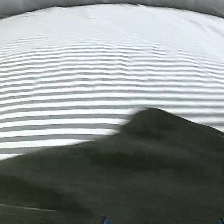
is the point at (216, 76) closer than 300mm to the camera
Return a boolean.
False

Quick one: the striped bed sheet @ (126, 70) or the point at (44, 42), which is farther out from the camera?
The point at (44, 42) sits farther back.

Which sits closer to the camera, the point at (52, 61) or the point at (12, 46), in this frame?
Closer: the point at (52, 61)

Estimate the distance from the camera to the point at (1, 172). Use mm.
About 180mm from the camera.

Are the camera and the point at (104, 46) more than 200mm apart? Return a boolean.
True

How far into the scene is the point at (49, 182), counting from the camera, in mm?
About 173mm from the camera.

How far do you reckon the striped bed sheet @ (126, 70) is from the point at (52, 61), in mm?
The distance is about 144mm.

